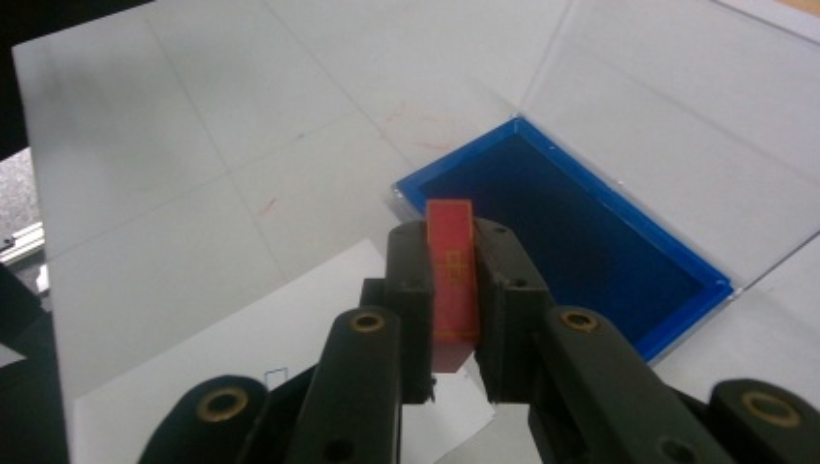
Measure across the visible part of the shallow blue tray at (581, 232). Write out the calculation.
Actual size ≈ 13.1 cm
Edge pixels: (453, 152), (687, 327)
Size in pixels = √((687 − 453)² + (327 − 152)²) = 292 px
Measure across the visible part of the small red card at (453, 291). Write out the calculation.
Actual size ≈ 4.1 cm
Edge pixels: (449, 200), (458, 368)
Size in pixels = √((458 − 449)² + (368 − 200)²) = 168 px
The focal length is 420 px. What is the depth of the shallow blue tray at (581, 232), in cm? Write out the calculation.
Depth = focal length × actual size / size in pixels = 420 × 13.1 / 292 = 18.8 cm
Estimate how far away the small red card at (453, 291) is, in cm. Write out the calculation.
Depth = focal length × actual size / size in pixels = 420 × 4.1 / 168 = 10.2 cm
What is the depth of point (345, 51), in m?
0.313
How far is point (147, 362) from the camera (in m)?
0.192
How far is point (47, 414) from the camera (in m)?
0.194
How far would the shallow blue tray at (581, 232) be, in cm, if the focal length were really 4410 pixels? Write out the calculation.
Depth = focal length × actual size / size in pixels = 4410 × 13.1 / 292 = 197.8 cm
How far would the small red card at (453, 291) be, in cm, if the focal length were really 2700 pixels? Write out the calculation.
Depth = focal length × actual size / size in pixels = 2700 × 4.1 / 168 = 65.9 cm
